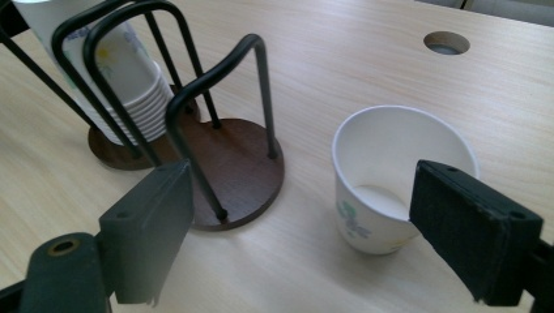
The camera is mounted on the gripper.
Identify whichever of the surface at (x=386, y=29) and the surface at (x=26, y=17) lies farther from the camera. Return JSON. Answer: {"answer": "surface at (x=386, y=29)"}
What depth would a depth sensor at the camera report for the surface at (x=494, y=44) in mm? Roughly is fine. Return JSON. Answer: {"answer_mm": 317}
Which object lies further away from the lens, the surface at (x=404, y=137) or the surface at (x=133, y=34)? Return JSON. Answer: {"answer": "surface at (x=133, y=34)"}
What is the distance between the camera and the surface at (x=455, y=240) in mm? Roughly is fine. Return JSON. Answer: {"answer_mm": 76}
What distance is the surface at (x=344, y=227) from the camera at in mm? Roughly is fine. Return JSON. Answer: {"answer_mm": 184}
Could you work out the distance between the surface at (x=455, y=240) and the surface at (x=386, y=29) in mm? Roughly is fine. Return JSON. Answer: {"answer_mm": 345}
What's the distance between the surface at (x=26, y=17) and the surface at (x=133, y=34) in mm? Roughly is fine. Return JSON. Answer: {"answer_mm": 61}
